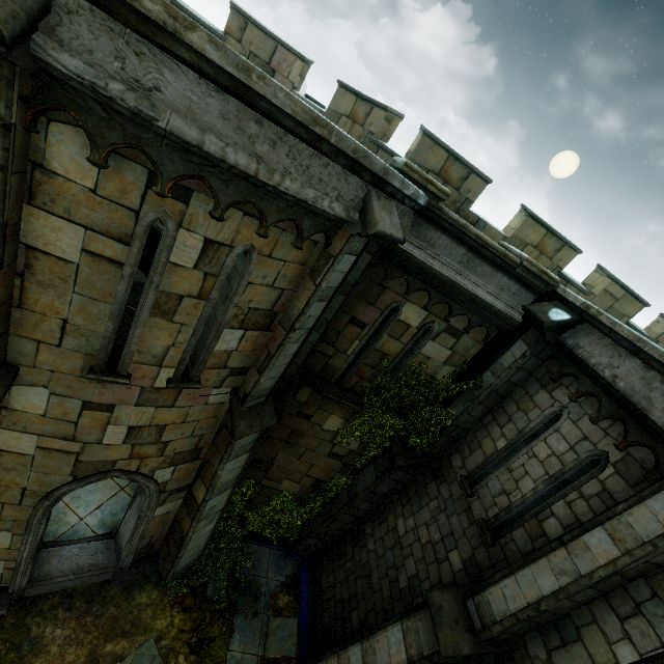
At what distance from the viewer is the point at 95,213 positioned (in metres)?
3.49

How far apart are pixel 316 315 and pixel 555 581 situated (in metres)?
5.15

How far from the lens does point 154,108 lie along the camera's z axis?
2.84 m

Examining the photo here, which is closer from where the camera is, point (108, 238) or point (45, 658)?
point (108, 238)

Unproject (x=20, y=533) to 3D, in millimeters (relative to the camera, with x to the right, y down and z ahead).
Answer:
(-5605, 3628, 5969)

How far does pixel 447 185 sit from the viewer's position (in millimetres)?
9164

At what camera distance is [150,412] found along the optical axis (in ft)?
17.7

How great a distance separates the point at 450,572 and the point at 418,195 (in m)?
6.99

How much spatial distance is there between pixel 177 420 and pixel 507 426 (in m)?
6.42

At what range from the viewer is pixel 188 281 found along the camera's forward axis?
420 centimetres

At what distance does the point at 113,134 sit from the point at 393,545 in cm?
919

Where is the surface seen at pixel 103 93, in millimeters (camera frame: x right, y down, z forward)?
(-1881, -1958, 2730)

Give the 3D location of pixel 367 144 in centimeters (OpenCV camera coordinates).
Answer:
(99, -516, 915)

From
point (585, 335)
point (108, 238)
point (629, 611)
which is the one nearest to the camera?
point (108, 238)

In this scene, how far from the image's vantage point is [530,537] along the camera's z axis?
557 centimetres

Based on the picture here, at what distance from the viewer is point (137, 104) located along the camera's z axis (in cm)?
280

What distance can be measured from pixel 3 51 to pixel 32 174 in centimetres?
115

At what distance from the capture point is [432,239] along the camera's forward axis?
6234 millimetres

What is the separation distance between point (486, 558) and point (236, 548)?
270 inches

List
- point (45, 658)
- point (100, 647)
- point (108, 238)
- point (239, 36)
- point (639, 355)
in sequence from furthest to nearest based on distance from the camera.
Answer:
point (239, 36) > point (100, 647) > point (45, 658) > point (639, 355) > point (108, 238)

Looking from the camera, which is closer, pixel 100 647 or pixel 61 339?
pixel 61 339

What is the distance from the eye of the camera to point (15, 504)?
5.59 m

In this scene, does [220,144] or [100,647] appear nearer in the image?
[220,144]
